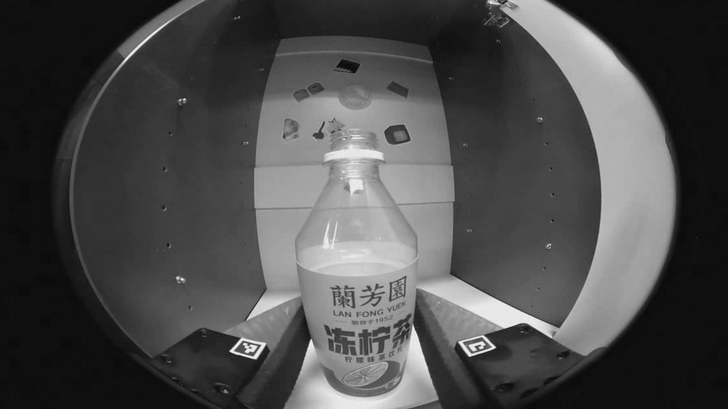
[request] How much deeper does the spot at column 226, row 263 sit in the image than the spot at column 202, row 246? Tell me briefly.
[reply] 4.5 cm, approximately.
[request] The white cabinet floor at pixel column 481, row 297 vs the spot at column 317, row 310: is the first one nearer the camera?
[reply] no
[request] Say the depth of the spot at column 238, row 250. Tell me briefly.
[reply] The camera is 23.5 cm from the spot at column 238, row 250.
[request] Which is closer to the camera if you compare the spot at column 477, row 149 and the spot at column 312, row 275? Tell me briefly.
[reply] Closer: the spot at column 312, row 275
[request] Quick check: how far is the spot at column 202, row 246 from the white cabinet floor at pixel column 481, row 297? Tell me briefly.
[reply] Best guess: 35.7 cm.
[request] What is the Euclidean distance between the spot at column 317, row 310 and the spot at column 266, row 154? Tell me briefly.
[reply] Best guess: 29.6 cm.
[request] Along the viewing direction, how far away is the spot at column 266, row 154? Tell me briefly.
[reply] The depth is 30.2 cm.
